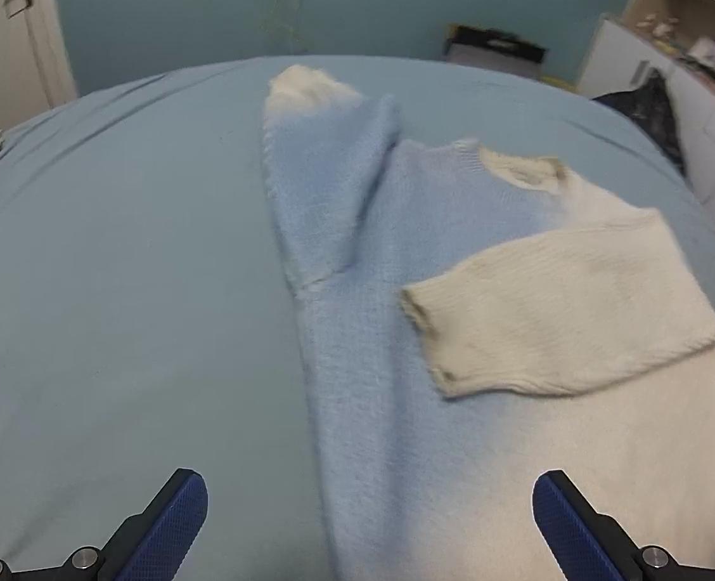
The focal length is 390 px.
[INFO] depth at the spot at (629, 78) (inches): 58.0
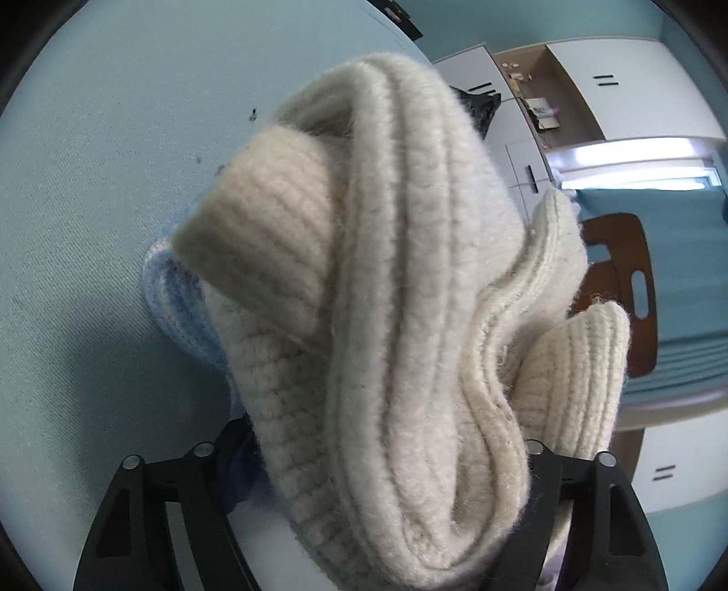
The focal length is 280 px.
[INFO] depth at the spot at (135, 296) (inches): 3.8
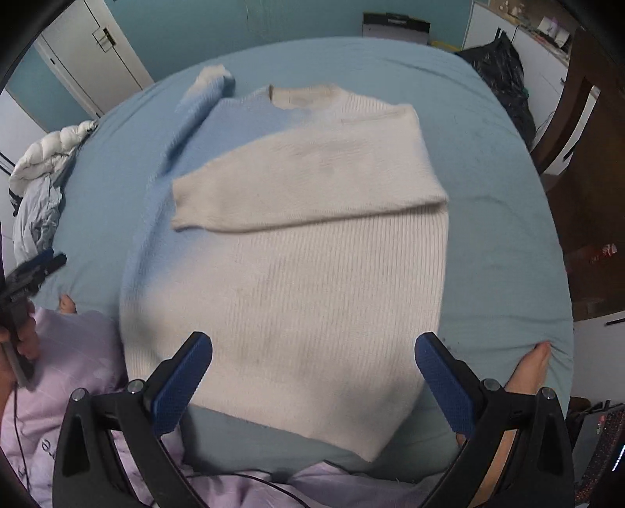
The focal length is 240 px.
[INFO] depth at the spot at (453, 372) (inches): 2.9
